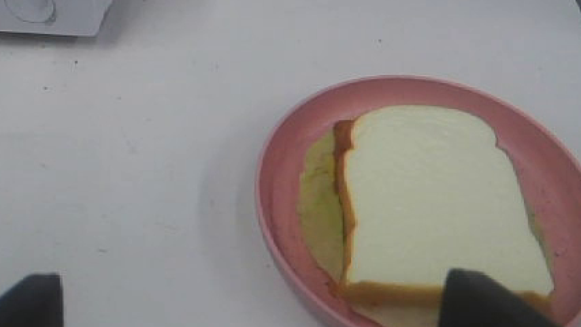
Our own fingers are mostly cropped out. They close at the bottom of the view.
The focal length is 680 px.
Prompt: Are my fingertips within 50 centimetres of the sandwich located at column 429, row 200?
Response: Yes

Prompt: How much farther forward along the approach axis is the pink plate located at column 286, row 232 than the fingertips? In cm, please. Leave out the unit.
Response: 26.2

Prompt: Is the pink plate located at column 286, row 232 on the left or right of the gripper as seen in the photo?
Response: right

